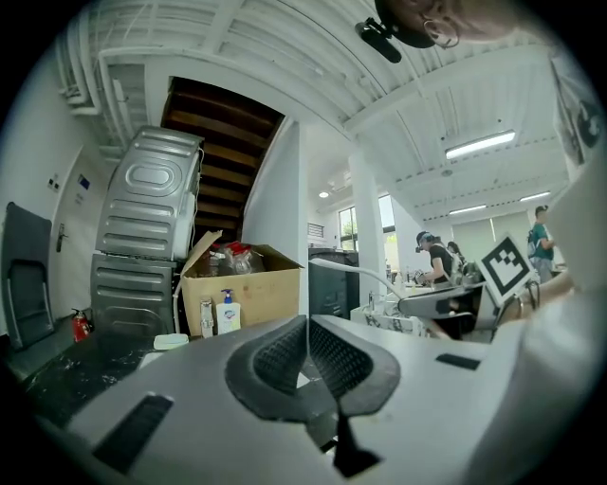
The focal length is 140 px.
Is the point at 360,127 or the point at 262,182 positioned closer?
the point at 360,127

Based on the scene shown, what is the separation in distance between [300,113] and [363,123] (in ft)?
2.465

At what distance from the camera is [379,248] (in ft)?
4.695

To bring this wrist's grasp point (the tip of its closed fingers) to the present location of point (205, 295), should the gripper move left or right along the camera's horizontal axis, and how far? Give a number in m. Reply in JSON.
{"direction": "left", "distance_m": 0.399}

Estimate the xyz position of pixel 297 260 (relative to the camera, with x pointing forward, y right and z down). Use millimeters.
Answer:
(1055, -53, 132)

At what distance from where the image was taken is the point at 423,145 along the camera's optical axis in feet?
5.283

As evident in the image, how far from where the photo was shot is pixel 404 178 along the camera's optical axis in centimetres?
254.7

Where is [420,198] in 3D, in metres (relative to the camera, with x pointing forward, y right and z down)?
(3.268, 3.251, -1.234)

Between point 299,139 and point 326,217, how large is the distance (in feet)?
16.814

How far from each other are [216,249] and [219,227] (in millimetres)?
1548

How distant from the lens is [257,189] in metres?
2.106

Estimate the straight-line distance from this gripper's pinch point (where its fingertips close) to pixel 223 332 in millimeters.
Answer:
536

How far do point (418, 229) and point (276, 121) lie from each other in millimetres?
6065

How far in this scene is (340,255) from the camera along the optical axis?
1527mm

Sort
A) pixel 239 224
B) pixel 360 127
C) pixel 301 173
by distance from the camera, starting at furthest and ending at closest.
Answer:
pixel 239 224
pixel 360 127
pixel 301 173

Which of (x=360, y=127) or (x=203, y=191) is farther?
(x=203, y=191)

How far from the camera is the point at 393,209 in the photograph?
18.064ft

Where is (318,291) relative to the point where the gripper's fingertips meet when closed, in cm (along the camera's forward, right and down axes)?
(114.6, 11.6, 39.3)

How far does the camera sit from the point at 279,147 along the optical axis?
5.336 feet

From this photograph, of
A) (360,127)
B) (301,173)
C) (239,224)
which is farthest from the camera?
(239,224)

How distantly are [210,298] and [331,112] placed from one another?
2068 millimetres

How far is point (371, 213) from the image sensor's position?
4.933 feet

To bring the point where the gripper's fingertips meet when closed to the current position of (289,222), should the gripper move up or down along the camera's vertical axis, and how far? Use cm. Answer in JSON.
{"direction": "up", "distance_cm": 22.5}

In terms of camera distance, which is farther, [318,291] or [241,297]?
[318,291]

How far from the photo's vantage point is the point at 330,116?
1310 millimetres

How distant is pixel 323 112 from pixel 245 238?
2.131 metres

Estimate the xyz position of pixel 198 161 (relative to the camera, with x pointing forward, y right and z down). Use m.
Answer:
(0.835, -0.786, -0.603)
